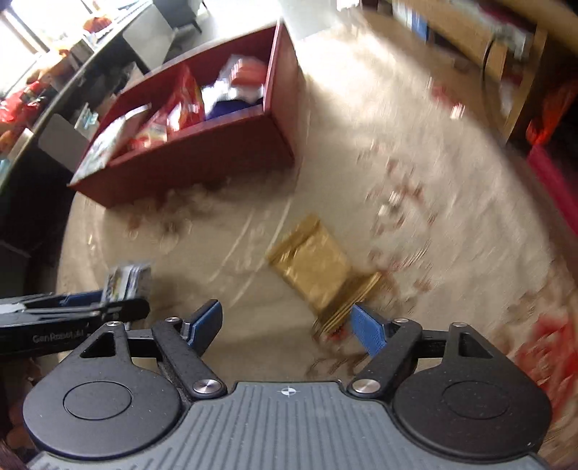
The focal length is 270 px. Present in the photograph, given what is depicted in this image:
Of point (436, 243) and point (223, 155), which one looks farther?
point (223, 155)

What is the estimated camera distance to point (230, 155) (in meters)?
0.219

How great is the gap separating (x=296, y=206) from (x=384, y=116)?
119 millimetres

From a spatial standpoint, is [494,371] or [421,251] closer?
[494,371]

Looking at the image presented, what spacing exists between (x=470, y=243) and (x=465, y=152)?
0.267 ft

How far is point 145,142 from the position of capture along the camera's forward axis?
9.89 inches

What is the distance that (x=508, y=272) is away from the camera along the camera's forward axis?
142 millimetres

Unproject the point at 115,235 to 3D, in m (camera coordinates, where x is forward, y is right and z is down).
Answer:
(0.272, -0.204, -0.011)

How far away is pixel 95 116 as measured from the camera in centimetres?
55.6

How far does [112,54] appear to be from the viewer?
2.160 ft

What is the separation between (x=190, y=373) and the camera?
61 mm

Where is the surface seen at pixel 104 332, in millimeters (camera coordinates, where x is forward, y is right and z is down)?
(75, -65, 31)

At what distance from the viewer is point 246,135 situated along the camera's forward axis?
0.644 ft

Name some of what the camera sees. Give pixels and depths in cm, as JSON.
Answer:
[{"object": "gold sachet", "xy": [314, 266], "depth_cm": 18.8}]

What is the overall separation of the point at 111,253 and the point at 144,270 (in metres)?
0.108

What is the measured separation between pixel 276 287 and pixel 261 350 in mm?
47

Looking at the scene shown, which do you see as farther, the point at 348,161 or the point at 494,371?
the point at 348,161

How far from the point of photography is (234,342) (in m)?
0.187
